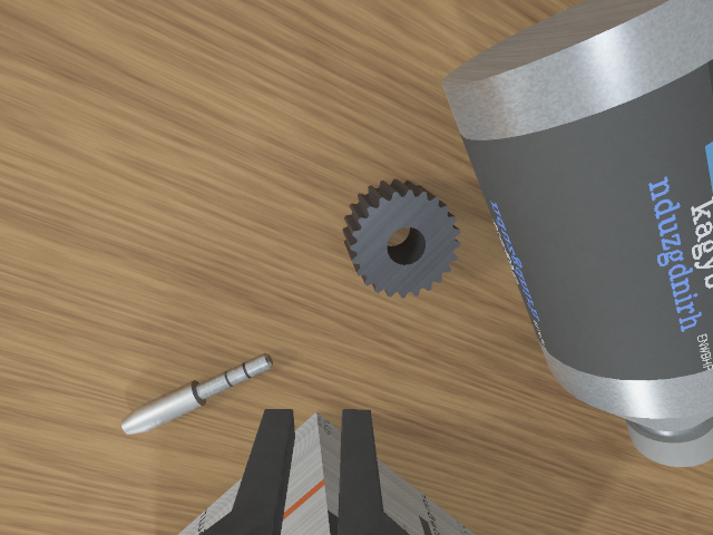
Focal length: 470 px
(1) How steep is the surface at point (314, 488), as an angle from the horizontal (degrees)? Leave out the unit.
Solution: 90
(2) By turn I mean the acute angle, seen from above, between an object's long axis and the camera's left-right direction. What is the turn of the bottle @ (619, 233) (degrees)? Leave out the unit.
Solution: 64
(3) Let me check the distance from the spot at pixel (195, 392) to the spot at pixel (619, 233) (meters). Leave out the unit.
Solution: 0.149
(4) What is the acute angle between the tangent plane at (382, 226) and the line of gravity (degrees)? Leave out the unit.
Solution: 90
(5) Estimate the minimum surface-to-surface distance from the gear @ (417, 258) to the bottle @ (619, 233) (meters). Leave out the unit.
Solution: 0.010
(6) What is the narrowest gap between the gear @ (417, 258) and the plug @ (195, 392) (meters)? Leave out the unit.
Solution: 0.048
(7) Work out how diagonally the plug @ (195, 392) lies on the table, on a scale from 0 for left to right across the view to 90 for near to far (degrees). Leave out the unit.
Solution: 24
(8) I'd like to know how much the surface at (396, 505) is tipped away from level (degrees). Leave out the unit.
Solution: 90
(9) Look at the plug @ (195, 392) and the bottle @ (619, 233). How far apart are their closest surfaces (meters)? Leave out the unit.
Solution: 0.093
